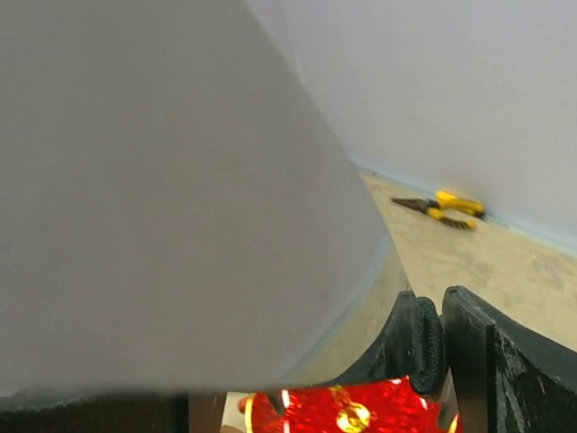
Operator: Pixel (452, 7) — depth, in meters? A rough figure will do. Tell me briefly.
Robot: 0.64 m, roughly.
Operator: Please tell me the depth of pixel (563, 260) as seen from the camera. Give it in meters. A rough figure will do. Tell me briefly.
Robot: Depth: 0.67 m.
Operator: How far is pixel (416, 261) from where the picture was taken, in meters? A rough figure will do. Tell me briefly.
Robot: Around 0.76 m.
Operator: What's the distance from my viewpoint to pixel (473, 94), in meters? A rough figure will do. Tell me briefly.
Robot: Roughly 0.69 m from the viewpoint.
Operator: What's the distance between pixel (528, 139) and pixel (473, 94), in meters? A rough figure will do. Tell me briefly.
Robot: About 0.10 m apart.
Operator: Depth to pixel (528, 139), please. Give it in meters. A rough figure will do. Tell me briefly.
Robot: Approximately 0.66 m.
